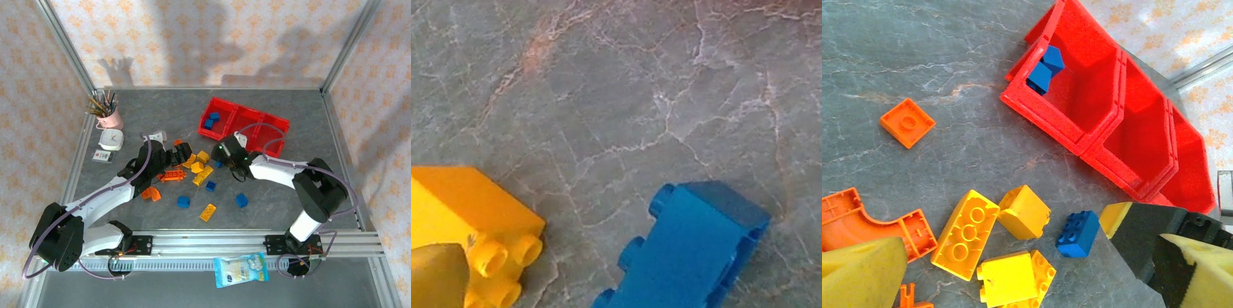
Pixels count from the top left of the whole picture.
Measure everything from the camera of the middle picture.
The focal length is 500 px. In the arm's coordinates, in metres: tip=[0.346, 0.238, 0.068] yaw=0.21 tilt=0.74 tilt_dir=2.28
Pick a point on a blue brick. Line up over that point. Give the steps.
Blue brick: at (671, 300)
Going straight down, the gripper lands at: (719, 253)
Error right in the picture ≈ -0.012 m
Error up in the picture ≈ -0.011 m
Picture right, in the arm's axes = (cos(yaw), sin(yaw)) = (cos(0.21), sin(0.21)) = (0.978, 0.208)
Picture up, in the arm's axes = (-sin(yaw), cos(yaw)) = (-0.208, 0.978)
Move = error right × picture right + error up × picture up = -0.012 × (0.978, 0.208) + (-0.011) × (-0.208, 0.978) = (-0.009, -0.013) m
New position = tip + move = (0.346, 0.238) + (-0.009, -0.013) = (0.337, 0.225) m
Length of the move = √((-0.009)² + (-0.013)²) = 0.016 m
Lined up already (within 0.02 m)? 0.016 < 0.02, so yes
